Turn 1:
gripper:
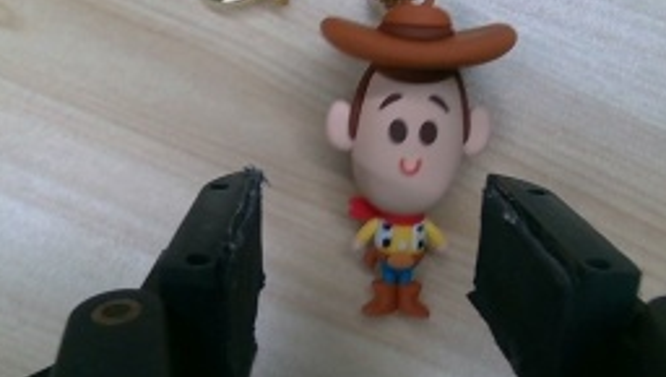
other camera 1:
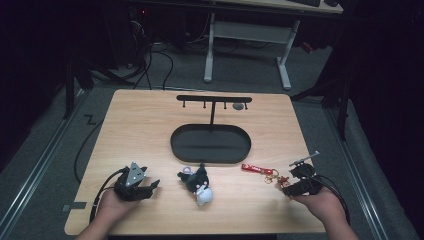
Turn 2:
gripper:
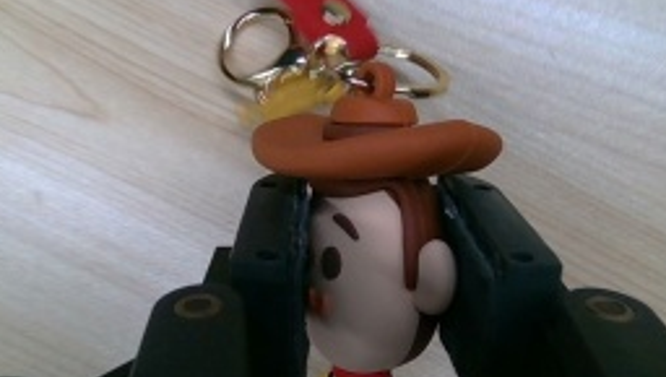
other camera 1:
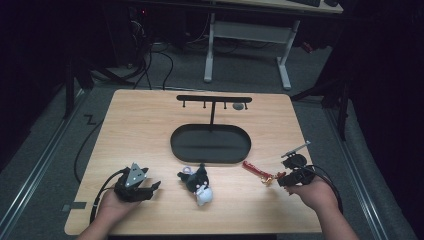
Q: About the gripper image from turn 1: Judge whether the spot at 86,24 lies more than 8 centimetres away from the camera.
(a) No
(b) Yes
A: b
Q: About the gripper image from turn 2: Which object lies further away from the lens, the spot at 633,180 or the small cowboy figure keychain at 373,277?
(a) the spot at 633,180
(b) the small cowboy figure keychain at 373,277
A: a
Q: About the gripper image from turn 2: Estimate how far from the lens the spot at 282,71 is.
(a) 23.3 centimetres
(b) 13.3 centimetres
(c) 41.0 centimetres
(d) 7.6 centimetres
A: b
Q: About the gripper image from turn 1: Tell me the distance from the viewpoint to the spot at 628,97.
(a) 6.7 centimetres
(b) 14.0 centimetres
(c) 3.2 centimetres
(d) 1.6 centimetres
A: b
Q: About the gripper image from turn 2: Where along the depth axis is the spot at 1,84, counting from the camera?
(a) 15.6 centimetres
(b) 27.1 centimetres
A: a
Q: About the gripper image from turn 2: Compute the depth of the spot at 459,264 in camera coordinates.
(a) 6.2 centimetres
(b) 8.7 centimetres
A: b
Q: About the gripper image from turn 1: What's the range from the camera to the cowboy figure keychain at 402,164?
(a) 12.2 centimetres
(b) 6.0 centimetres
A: a
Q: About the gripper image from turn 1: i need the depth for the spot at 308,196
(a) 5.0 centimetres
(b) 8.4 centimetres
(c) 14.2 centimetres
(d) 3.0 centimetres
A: c
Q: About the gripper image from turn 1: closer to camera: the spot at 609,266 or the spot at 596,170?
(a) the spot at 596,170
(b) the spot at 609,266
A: b
